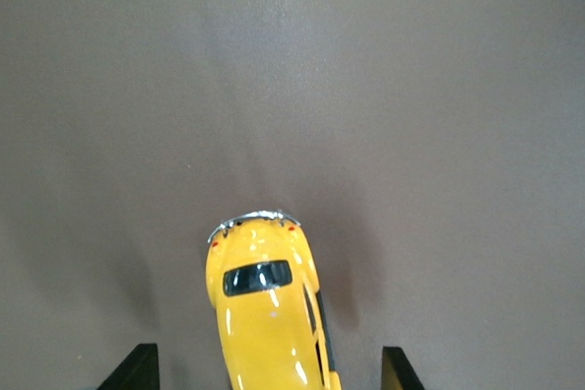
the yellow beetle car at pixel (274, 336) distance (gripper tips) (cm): 2.6
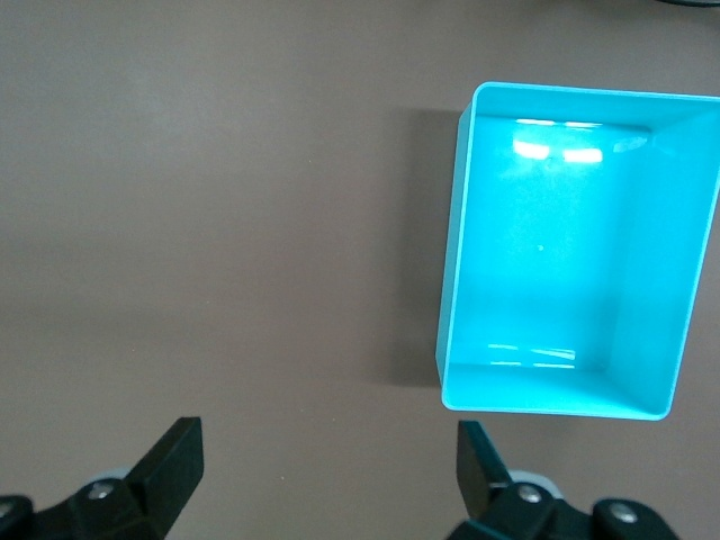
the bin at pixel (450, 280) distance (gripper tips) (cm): 30.9
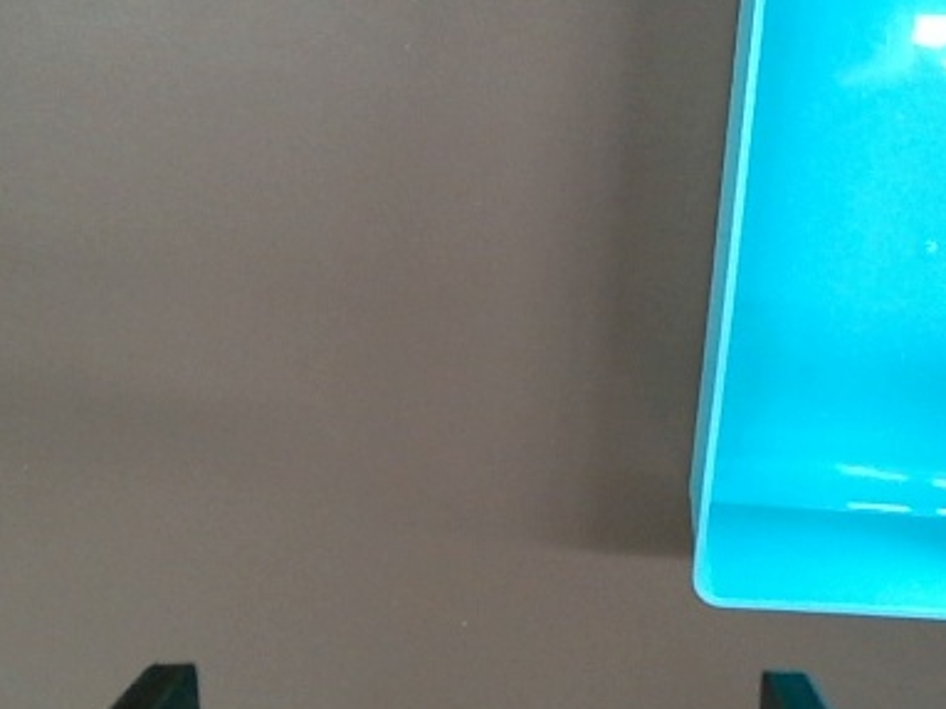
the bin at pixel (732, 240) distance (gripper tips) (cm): 28.1
